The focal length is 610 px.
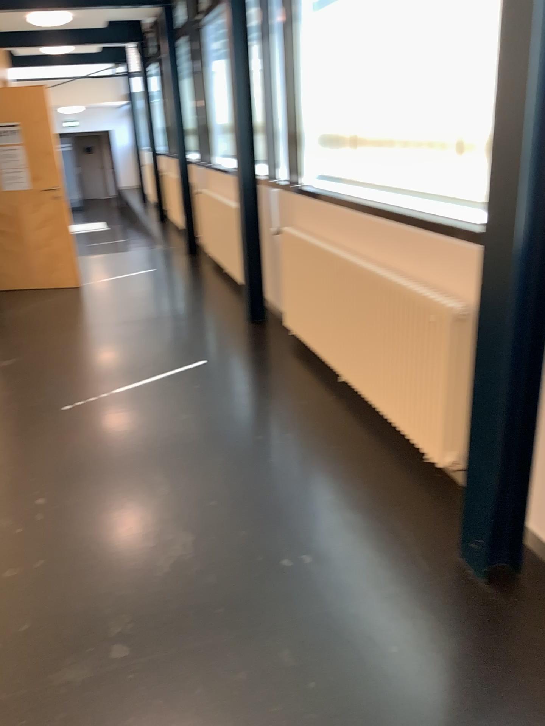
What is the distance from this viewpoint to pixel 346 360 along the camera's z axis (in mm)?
3838

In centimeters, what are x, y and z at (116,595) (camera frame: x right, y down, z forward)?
(-55, 86, 217)

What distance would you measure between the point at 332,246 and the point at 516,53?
219cm

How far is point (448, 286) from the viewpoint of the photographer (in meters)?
2.63

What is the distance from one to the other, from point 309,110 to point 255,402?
7.64 ft

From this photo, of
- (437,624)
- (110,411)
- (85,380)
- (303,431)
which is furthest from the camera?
(85,380)

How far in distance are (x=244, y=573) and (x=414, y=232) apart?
178cm

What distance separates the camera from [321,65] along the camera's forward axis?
4453 millimetres

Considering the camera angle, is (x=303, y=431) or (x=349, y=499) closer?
(x=349, y=499)

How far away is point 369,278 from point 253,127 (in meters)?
2.04

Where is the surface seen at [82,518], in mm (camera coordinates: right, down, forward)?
(-811, 704, 2600)

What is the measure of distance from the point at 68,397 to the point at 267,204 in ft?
7.26

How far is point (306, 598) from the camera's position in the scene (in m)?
2.11

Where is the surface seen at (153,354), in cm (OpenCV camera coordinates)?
(-86, 0, 442)

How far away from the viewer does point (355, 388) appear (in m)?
3.73

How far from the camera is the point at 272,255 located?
499 centimetres

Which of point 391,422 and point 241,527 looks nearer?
point 241,527

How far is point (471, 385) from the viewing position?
7.87 feet

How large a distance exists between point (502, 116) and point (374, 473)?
166 centimetres

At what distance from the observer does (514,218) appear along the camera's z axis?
1.72 metres

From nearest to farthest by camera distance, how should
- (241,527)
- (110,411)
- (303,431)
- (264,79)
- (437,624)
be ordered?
(437,624) < (241,527) < (303,431) < (110,411) < (264,79)

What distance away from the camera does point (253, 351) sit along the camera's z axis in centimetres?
439

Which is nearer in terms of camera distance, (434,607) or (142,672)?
(142,672)
